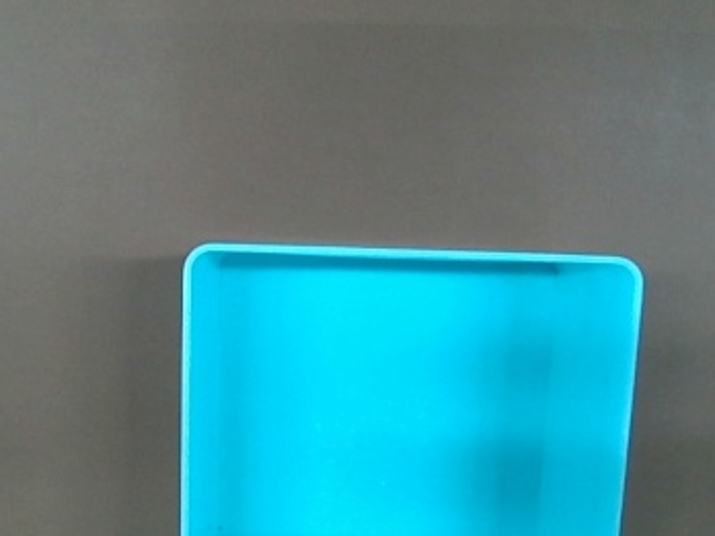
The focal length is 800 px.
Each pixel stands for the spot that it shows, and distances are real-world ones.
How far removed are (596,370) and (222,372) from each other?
0.229m

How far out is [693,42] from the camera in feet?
1.728

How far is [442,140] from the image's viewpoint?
0.518 meters

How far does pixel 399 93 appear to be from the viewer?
1.684 ft

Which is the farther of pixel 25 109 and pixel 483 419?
pixel 483 419

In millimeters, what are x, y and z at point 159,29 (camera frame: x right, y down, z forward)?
(-125, -150, 496)

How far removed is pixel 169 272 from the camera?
0.510 m

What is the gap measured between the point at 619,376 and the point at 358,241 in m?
0.177

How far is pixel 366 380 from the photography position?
1.719 ft

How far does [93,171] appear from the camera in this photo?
1.641 feet

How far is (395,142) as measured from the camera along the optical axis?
51.6cm

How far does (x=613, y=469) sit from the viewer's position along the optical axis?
17.44 inches

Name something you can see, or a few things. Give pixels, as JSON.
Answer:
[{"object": "bin", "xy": [200, 481]}]

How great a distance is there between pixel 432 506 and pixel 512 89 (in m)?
0.277

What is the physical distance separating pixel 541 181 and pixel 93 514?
37.0 centimetres

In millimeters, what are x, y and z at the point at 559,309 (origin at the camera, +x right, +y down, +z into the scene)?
(130, 27, 529)
